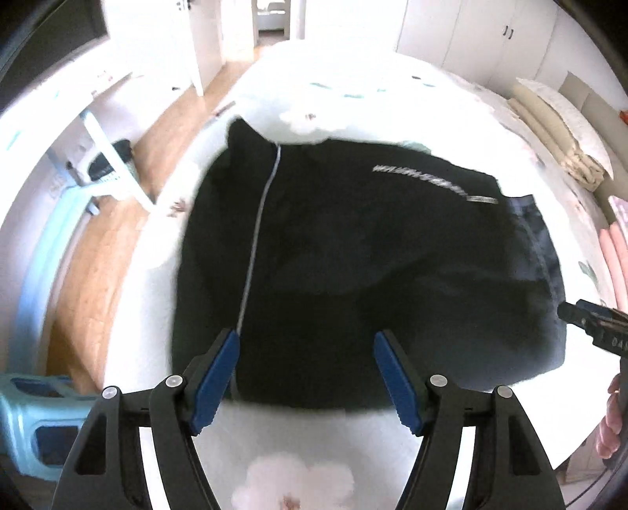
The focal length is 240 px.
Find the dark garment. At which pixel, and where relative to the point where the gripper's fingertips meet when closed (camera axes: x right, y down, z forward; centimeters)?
(353,255), offset (3.7, -4.6, 7.0)

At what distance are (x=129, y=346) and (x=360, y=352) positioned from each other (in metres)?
0.272

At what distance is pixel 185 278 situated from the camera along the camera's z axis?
0.629 ft

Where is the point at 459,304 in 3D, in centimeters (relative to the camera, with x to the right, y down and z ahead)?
(13.5, 3.1, 18.7)

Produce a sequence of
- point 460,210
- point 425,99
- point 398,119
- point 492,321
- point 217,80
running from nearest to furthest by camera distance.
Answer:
point 492,321 → point 460,210 → point 398,119 → point 425,99 → point 217,80

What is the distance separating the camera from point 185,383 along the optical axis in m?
0.074

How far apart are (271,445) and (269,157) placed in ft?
1.013

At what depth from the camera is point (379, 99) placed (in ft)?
1.599

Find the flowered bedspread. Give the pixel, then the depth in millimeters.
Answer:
(353,90), 498 millimeters

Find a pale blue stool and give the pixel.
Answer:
(28, 423)

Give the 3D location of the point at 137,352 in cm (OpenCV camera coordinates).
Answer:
(-20.9, 10.0, 22.8)

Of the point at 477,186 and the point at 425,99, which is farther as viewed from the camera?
the point at 425,99

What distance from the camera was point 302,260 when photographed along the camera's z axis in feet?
0.658

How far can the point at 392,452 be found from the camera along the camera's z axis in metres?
0.192

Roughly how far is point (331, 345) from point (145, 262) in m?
0.271

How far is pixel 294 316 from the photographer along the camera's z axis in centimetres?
18.4

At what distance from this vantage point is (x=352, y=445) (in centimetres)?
19.6

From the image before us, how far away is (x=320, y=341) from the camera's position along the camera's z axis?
17.9cm

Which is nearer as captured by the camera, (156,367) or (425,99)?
(156,367)

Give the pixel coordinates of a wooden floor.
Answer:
[98,255]

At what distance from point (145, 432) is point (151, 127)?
75.51 inches
